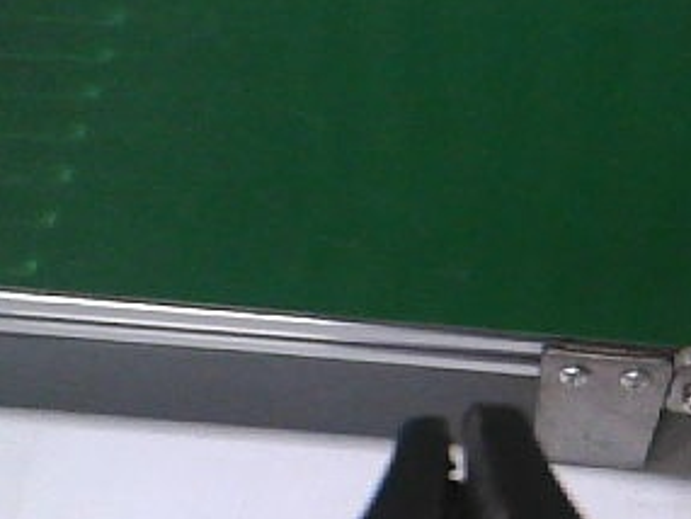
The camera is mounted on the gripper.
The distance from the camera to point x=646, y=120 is 33 centimetres.
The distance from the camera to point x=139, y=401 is 36 centimetres.
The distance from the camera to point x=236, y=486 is 36 centimetres.
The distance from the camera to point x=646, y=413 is 32 centimetres.
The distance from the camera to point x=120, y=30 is 36 centimetres.
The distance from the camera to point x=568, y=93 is 34 centimetres.
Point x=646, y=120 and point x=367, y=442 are 13 centimetres apart.
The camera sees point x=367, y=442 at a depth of 36 centimetres.
